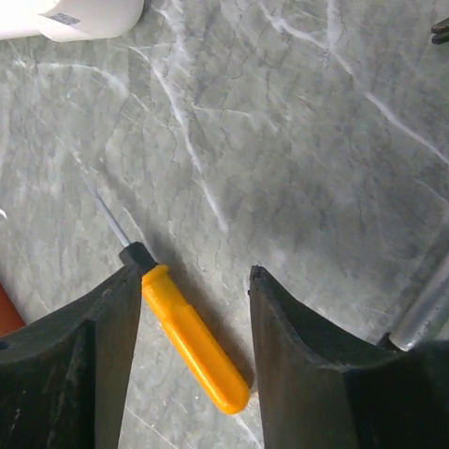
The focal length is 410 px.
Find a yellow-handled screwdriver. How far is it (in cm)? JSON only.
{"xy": [210, 364], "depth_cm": 17.9}
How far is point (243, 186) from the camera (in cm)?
17.2
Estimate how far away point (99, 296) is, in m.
0.11
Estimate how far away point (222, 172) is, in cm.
17.6
